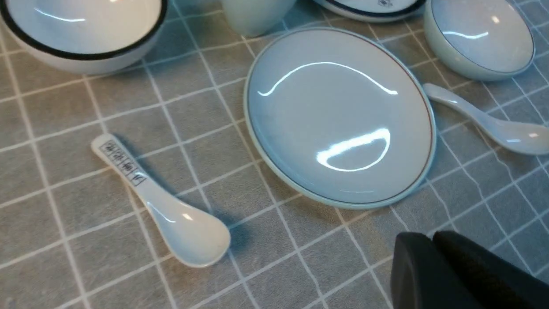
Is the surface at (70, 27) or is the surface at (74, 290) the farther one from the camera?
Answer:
surface at (70, 27)
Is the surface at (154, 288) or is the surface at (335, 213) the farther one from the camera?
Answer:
surface at (335, 213)
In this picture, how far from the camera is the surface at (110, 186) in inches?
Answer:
11.3
